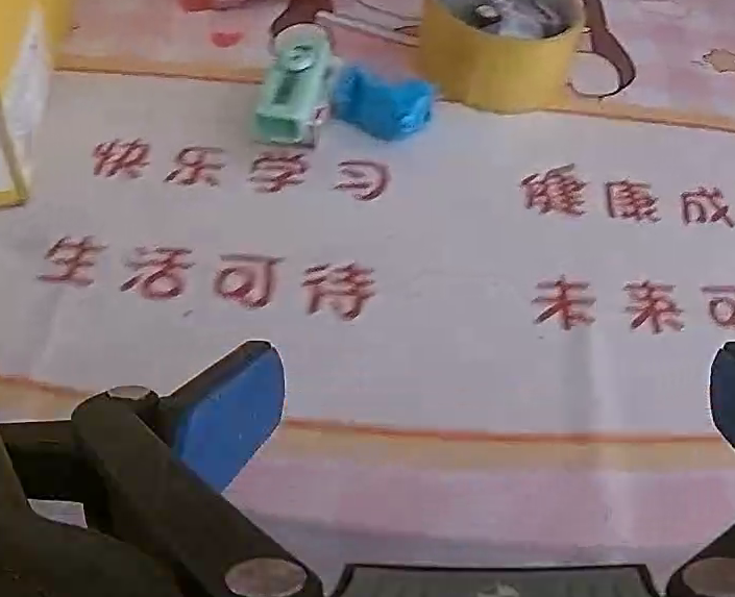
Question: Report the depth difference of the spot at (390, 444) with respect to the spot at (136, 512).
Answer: From the viewpoint, the spot at (390, 444) is farther than the spot at (136, 512) by approximately 7.3 in.

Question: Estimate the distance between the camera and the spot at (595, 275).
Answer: By my estimate, the spot at (595, 275) is 12.2 in from the camera.

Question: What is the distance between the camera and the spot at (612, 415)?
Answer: The distance between the lens and the spot at (612, 415) is 10.6 in.

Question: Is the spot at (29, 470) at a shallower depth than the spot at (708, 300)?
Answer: Yes

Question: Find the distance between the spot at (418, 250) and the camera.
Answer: The spot at (418, 250) is at a depth of 12.4 in.

